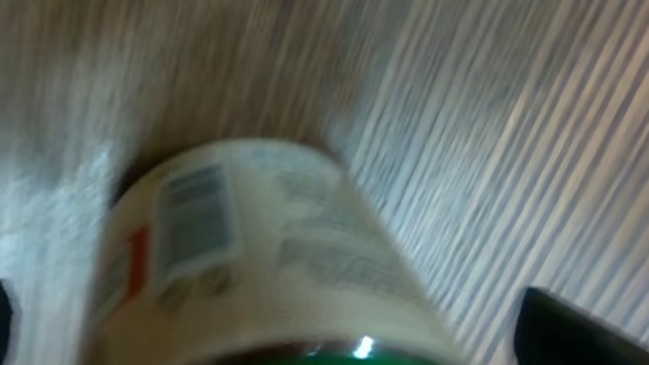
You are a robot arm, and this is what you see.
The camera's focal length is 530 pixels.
- Please tell me the depth of the green-lidded jar at (265, 313) as seen from the camera. No need to be exact. Say it as you would aloud.
- seventy millimetres
